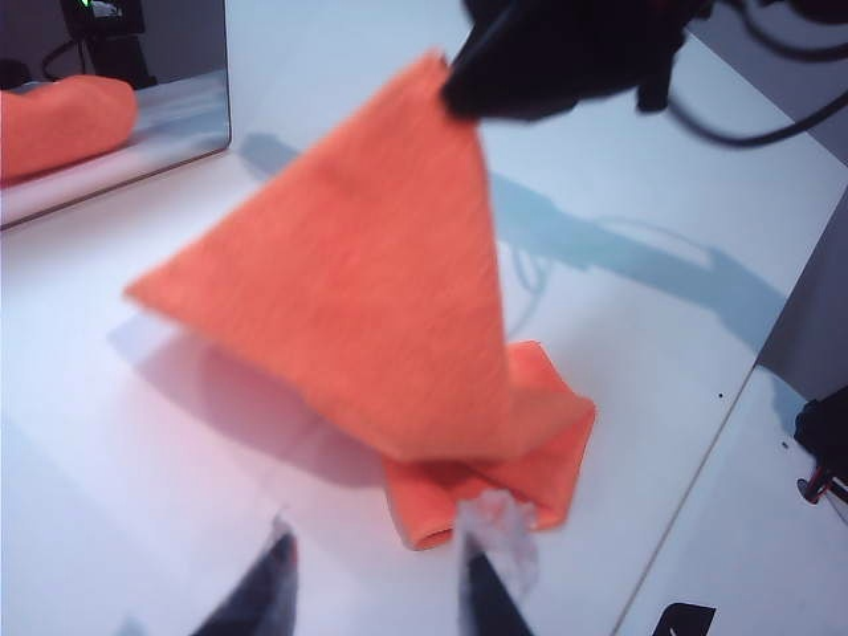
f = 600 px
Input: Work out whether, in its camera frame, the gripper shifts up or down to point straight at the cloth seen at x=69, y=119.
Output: Go up.
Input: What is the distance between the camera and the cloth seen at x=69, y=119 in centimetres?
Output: About 28.0 centimeters from the camera.
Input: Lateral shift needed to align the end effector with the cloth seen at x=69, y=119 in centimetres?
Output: Something like 16.2 centimeters left.
